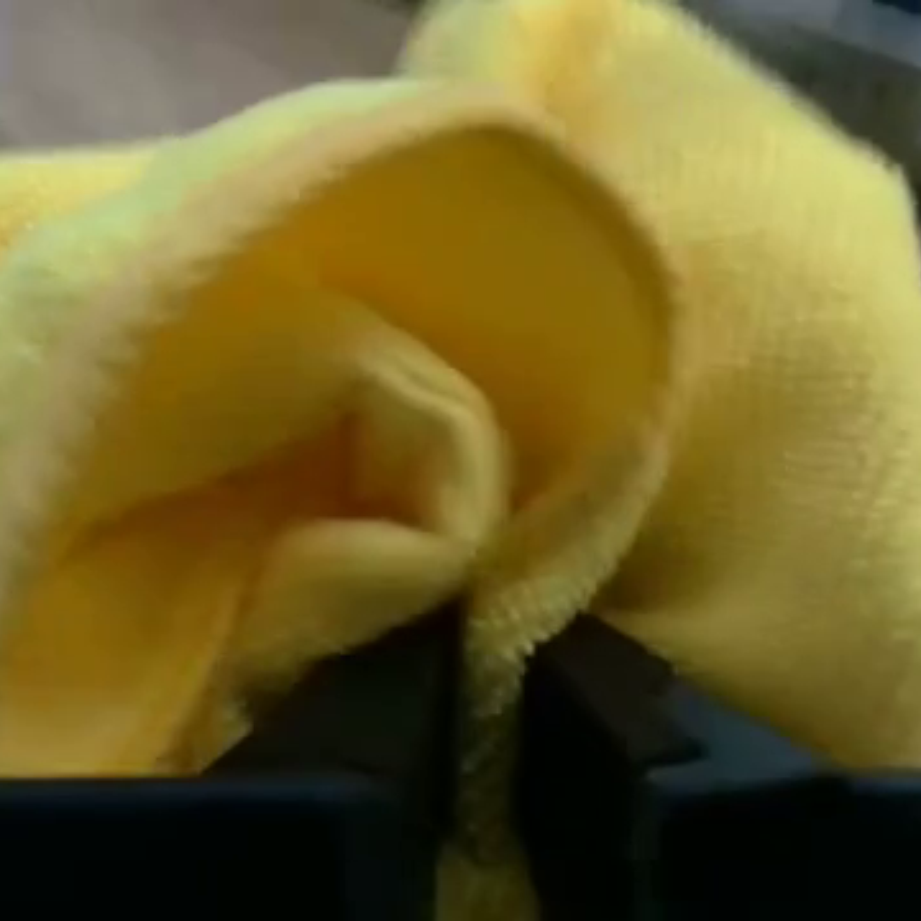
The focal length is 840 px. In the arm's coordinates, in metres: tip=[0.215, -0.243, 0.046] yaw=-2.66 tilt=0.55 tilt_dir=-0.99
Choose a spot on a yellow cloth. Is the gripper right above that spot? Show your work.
Yellow cloth: at (479, 331)
Where the gripper would land: (468, 609)
Gap right in the picture ≈ 0.000 m
Gap up in the picture ≈ 0.027 m
Picture right, in the arm's axes = (cos(yaw), sin(yaw)) = (cos(-2.66), sin(-2.66)) = (-0.886, -0.463)
Picture up, in the arm's axes = (-sin(yaw), cos(yaw)) = (0.463, -0.886)
Move = gap right × picture right + gap up × picture up = 0.000 × (-0.886, -0.463) + 0.027 × (0.463, -0.886) = (0.013, -0.024) m
Target = tip + move = (0.215, -0.243) + (0.013, -0.024) = (0.228, -0.267) m
Distance to move = √(0.013² + (-0.024)²) = 0.027 m
Lined up (within 0.02 m)? 0.027 ≥ 0.02, so no
